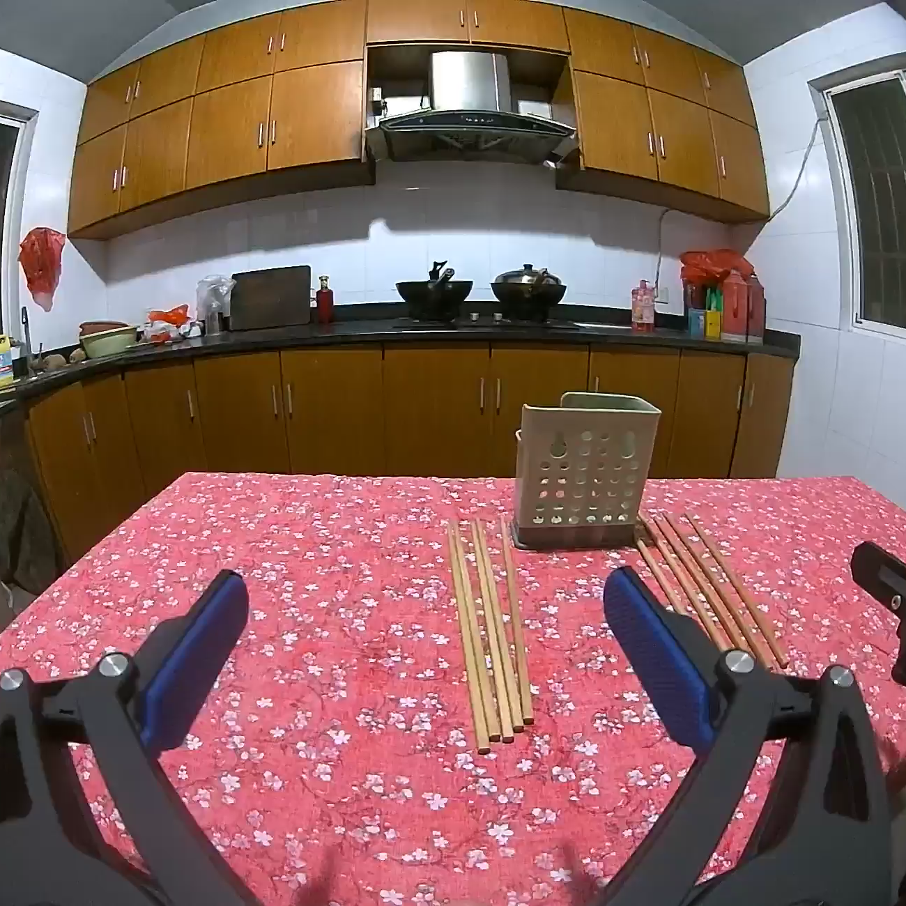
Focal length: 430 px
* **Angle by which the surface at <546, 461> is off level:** 88 degrees
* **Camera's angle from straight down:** 70 degrees
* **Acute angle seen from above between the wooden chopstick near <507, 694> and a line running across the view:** 87 degrees
